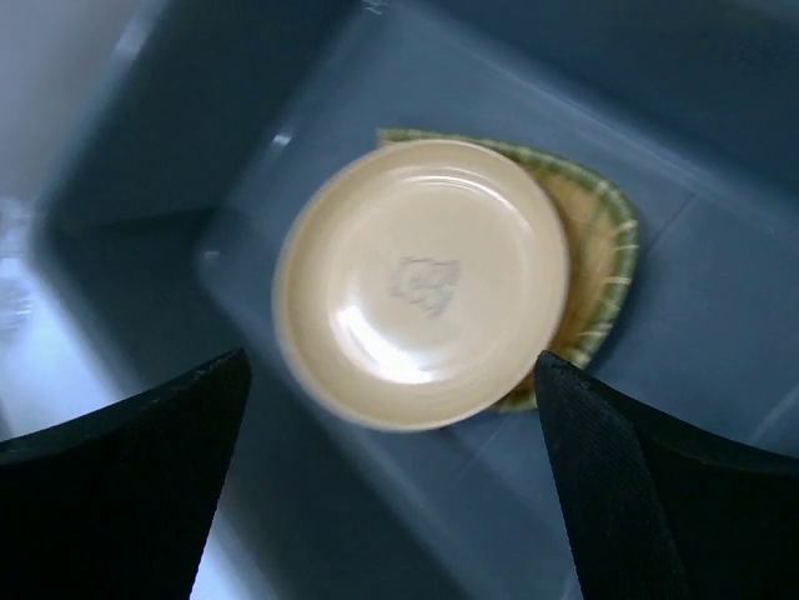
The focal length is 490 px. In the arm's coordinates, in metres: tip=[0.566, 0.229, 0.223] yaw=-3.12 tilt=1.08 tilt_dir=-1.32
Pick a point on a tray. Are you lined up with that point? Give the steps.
Tray: pixel (601, 249)
Where the gripper would land, going straight down: (502, 367)
Error right in the image ≈ 0.056 m
Error up in the image ≈ 0.068 m
Image right, in the arm's axes = (cos(yaw), sin(yaw)) = (cos(-3.12), sin(-3.12)) = (-1.000, -0.022)
Image up, in the arm's axes = (-sin(yaw), cos(yaw)) = (0.022, -1.000)
Move = error right × image right + error up × image up = 0.056 × (-1.000, -0.022) + 0.068 × (0.022, -1.000) = (-0.055, -0.069) m
New position = tip + move = (0.566, 0.229) + (-0.055, -0.069) = (0.511, 0.160) m
Distance to move = √((-0.055)² + (-0.069)²) = 0.088 m
Lined up (within 0.02 m)? 0.088 ≥ 0.02, so no
